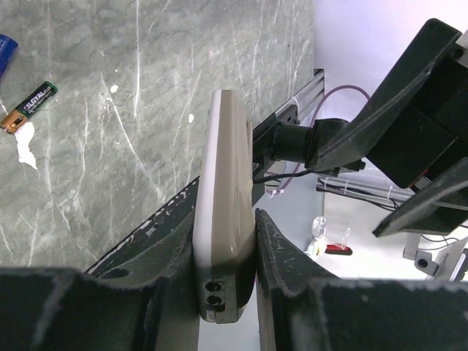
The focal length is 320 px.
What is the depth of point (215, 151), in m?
0.135
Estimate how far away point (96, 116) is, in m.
0.256
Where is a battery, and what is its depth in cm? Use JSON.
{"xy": [32, 104], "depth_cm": 20.5}
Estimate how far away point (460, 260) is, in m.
0.618
